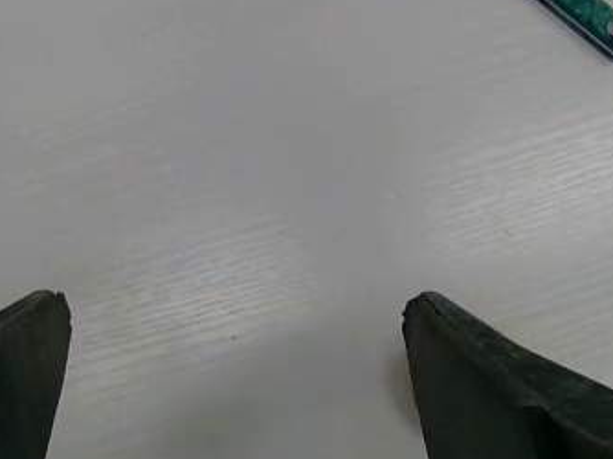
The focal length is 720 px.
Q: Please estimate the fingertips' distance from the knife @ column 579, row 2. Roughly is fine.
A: Distance is 19 centimetres.
